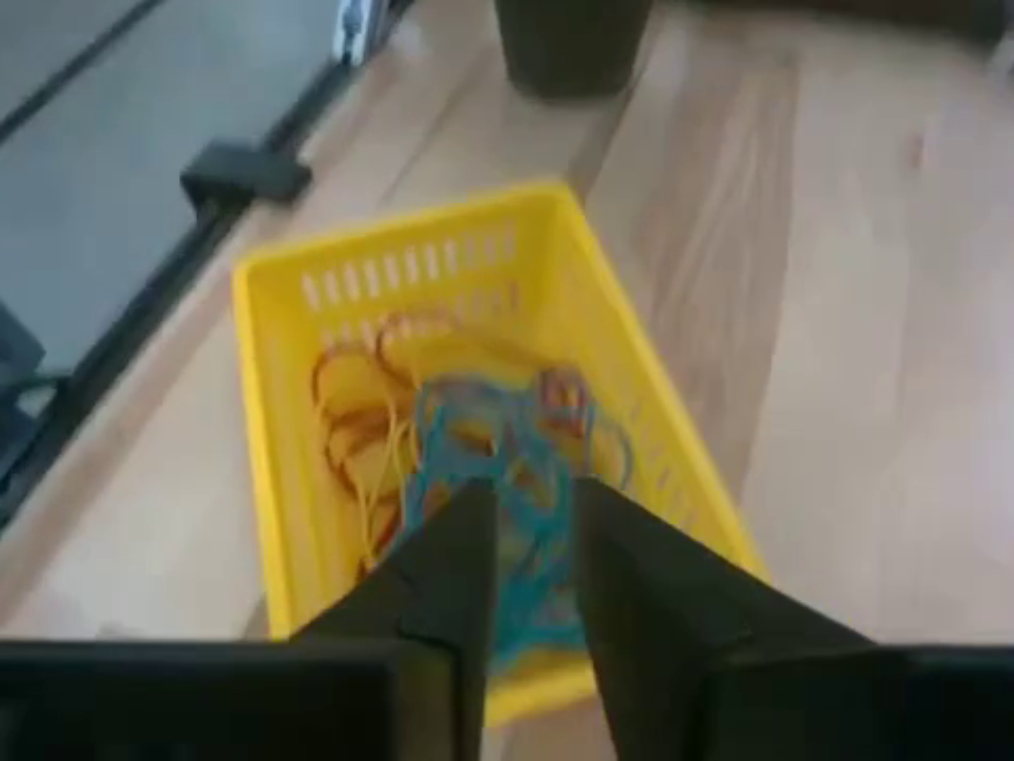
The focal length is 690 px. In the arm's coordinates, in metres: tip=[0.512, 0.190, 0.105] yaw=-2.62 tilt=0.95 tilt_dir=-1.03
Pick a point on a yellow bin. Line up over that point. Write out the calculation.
Yellow bin: pixel (497, 256)
Spot straight below the gripper: (522, 641)
Gap right in the image ≈ -0.003 m
Gap up in the image ≈ 0.129 m
Image right, in the arm's axes = (cos(yaw), sin(yaw)) = (cos(-2.62), sin(-2.62)) = (-0.867, -0.498)
Image up, in the arm's axes = (-sin(yaw), cos(yaw)) = (0.498, -0.867)
Move = gap right · image right + gap up · image up = -0.003 · (-0.867, -0.498) + 0.129 · (0.498, -0.867) = (0.067, -0.110) m
Target = tip + move = (0.512, 0.190) + (0.067, -0.110) = (0.579, 0.080) m
Length of the move = √(0.067² + (-0.110)²) = 0.129 m
Lined up before moving (within 0.02 m)? 0.129 ≥ 0.02, so no
